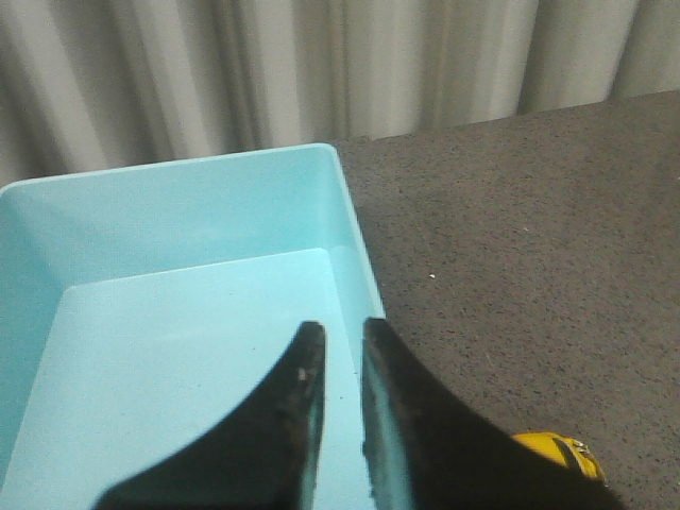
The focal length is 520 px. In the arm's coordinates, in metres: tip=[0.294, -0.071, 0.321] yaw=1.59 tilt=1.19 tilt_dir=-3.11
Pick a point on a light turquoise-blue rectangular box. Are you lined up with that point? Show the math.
Light turquoise-blue rectangular box: at (159, 284)
Where the gripper would land if lowered straight down: (338, 382)
Gap right in the image ≈ -0.141 m
Gap up in the image ≈ 0.219 m
Image right, in the arm's axes = (cos(yaw), sin(yaw)) = (cos(1.59), sin(1.59)) = (-0.019, 1.000)
Image up, in the arm's axes = (-sin(yaw), cos(yaw)) = (-1.000, -0.019)
Move = gap right · image right + gap up · image up = -0.141 · (-0.019, 1.000) + 0.219 · (-1.000, -0.019) = (-0.216, -0.145) m
New position = tip + move = (0.294, -0.071) + (-0.216, -0.145) = (0.078, -0.216) m
Length of the move = √((-0.216)² + (-0.145)²) = 0.260 m
Lined up (within 0.02 m)? 0.260 ≥ 0.02, so no
